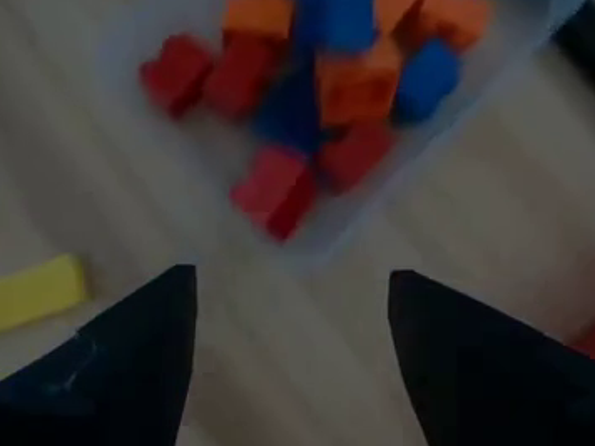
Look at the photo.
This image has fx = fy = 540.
(1) How far off is point column 385, row 162 from whoever took this picture? I need it in centimetres.
Solution: about 26.9 cm
(2) Quick one: depth of point column 126, row 131? I need it in centimetres.
Solution: about 26.9 cm
(3) What depth does the camera see point column 308, row 396 at? I need it in centimetres.
Solution: about 27.0 cm
(4) Let me know the depth of point column 263, row 74. I need it in centimetres.
Solution: about 25.1 cm
(5) Estimate the camera's range to point column 218, row 236. I need it in centimetres.
Solution: about 27.1 cm
(6) What is the depth value of point column 435, row 187? I need it in centimetres.
Solution: about 28.7 cm
